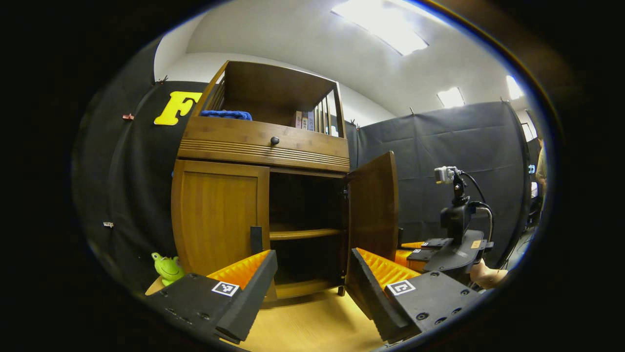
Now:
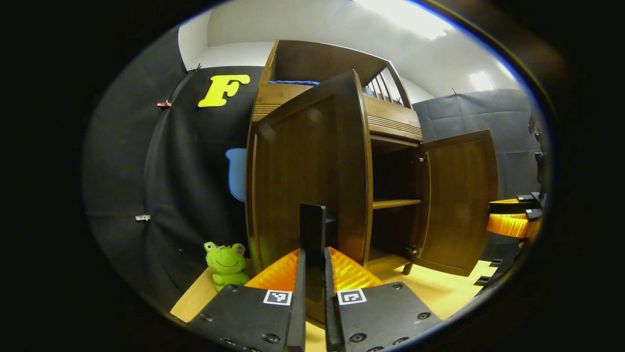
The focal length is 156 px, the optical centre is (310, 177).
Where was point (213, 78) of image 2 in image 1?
[172, 94]
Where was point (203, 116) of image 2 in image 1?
[157, 134]
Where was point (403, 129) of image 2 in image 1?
[326, 161]
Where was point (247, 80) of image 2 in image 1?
[201, 98]
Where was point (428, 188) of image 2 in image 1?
[348, 218]
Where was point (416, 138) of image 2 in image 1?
[341, 169]
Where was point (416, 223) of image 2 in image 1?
[342, 251]
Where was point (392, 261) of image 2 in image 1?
[316, 285]
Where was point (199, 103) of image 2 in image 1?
[155, 120]
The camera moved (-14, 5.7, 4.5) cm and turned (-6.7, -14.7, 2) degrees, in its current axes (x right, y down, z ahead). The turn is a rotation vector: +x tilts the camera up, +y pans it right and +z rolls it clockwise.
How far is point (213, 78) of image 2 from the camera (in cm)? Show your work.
Match in image 1: (172, 94)
Lens distortion: too large to triangulate
Estimated depth ≈ 70.3 cm
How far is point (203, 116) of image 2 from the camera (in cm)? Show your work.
Match in image 1: (157, 134)
Lens distortion: too large to triangulate
Estimated depth ≈ 67.7 cm
